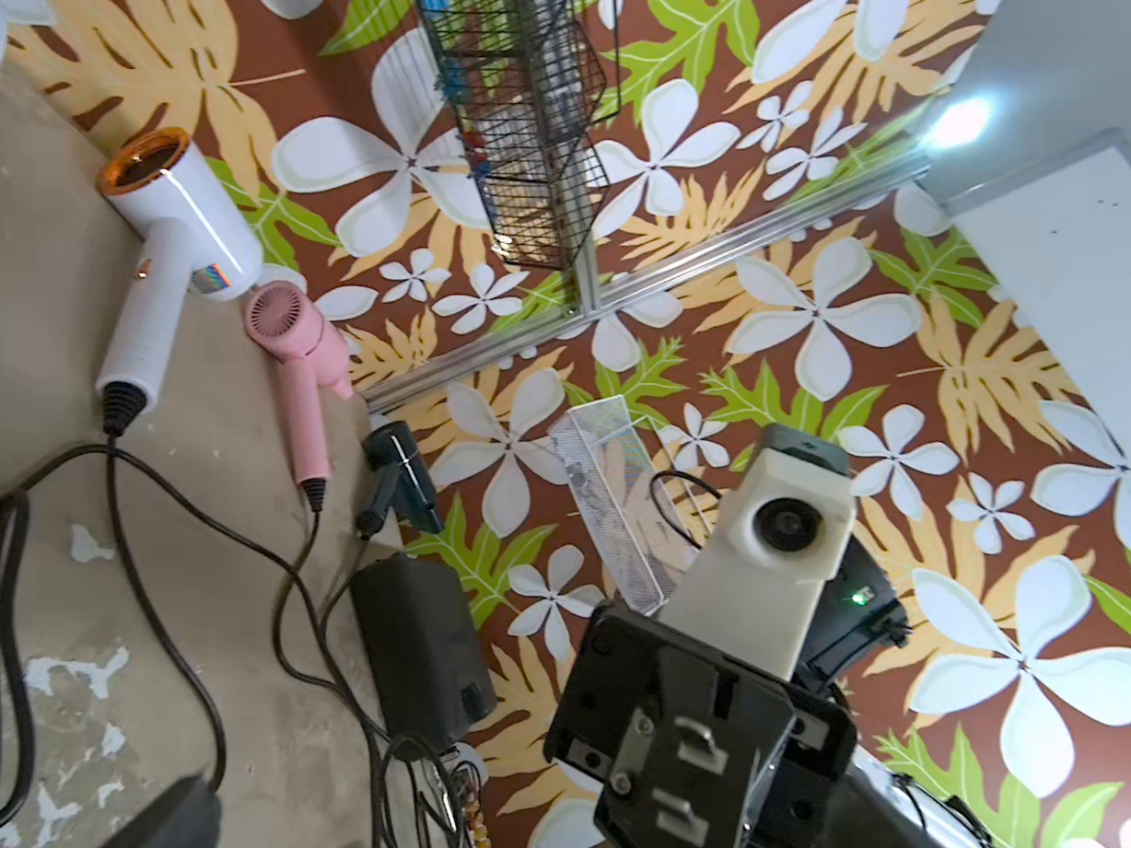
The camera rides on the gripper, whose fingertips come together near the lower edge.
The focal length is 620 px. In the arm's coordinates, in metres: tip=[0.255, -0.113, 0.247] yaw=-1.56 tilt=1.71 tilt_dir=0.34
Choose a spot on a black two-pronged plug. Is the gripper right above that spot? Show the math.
Black two-pronged plug: at (685, 783)
Where the gripper would land: left of the image
Gap right in the image: about 0.021 m
Gap up in the image: about 0.023 m
Image right, in the arm's axes = (cos(yaw), sin(yaw)) = (cos(-1.56), sin(-1.56)) = (0.011, -1.000)
Image up, in the arm's axes = (-sin(yaw), cos(yaw)) = (1.000, 0.011)
Move = gap right * image right + gap up * image up = 0.021 * (0.011, -1.000) + 0.023 * (1.000, 0.011) = (0.023, -0.021) m
Target = tip + move = (0.255, -0.113) + (0.023, -0.021) = (0.278, -0.134) m
Distance to move = sqrt(0.023^2 + (-0.021)^2) = 0.031 m
Lined up (within 0.02 m)? 0.031 >= 0.02, so no
